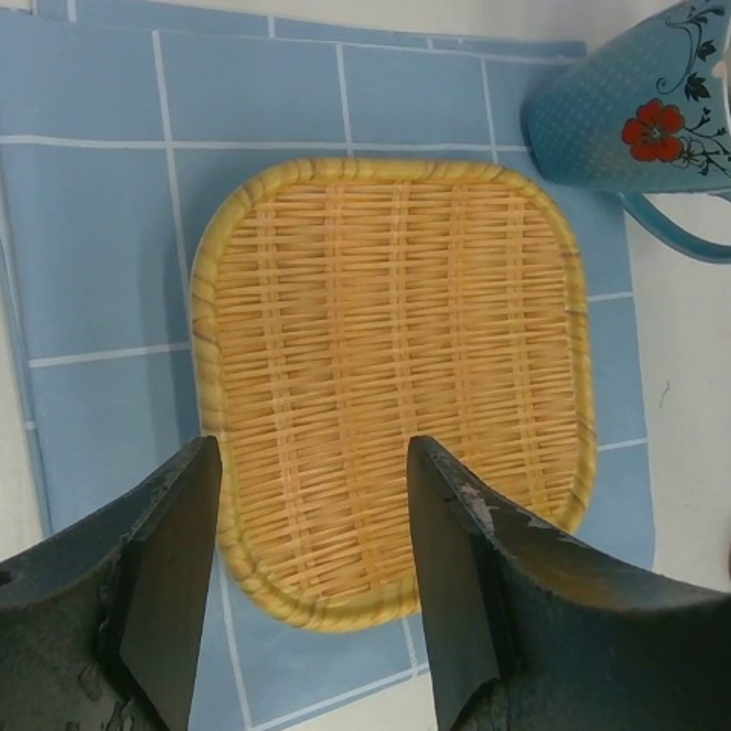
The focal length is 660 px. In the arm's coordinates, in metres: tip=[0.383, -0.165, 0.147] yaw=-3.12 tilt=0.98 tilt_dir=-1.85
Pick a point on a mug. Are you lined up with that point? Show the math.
Mug: pixel (635, 133)
Where the gripper would land if lowered straight down: (185, 424)
Error right in the picture ≈ 0.173 m
Error up in the picture ≈ 0.121 m
Picture right, in the arm's axes = (cos(yaw), sin(yaw)) = (cos(-3.12), sin(-3.12)) = (-1.000, -0.022)
Picture up, in the arm's axes = (-sin(yaw), cos(yaw)) = (0.022, -1.000)
Move = error right × picture right + error up × picture up = 0.173 × (-1.000, -0.022) + 0.121 × (0.022, -1.000) = (-0.170, -0.125) m
Goal = tip + move = (0.383, -0.165) + (-0.170, -0.125) = (0.213, -0.290) m
Length of the move = √((-0.170)² + (-0.125)²) = 0.211 m
Lined up (within 0.02 m)? 0.211 ≥ 0.02, so no
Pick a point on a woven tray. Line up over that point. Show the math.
Woven tray: pixel (389, 305)
Where the gripper would land if lowered straight down: (185, 424)
Error right in the picture ≈ 0.090 m
Error up in the picture ≈ 0.052 m
Picture right, in the arm's axes = (cos(yaw), sin(yaw)) = (cos(-3.12), sin(-3.12)) = (-1.000, -0.022)
Picture up, in the arm's axes = (-sin(yaw), cos(yaw)) = (0.022, -1.000)
Move = error right × picture right + error up × picture up = 0.090 × (-1.000, -0.022) + 0.052 × (0.022, -1.000) = (-0.089, -0.054) m
Goal = tip + move = (0.383, -0.165) + (-0.089, -0.054) = (0.294, -0.219) m
Length of the move = √((-0.089)² + (-0.054)²) = 0.104 m
Lined up before moving (within 0.02 m)? 0.104 ≥ 0.02, so no
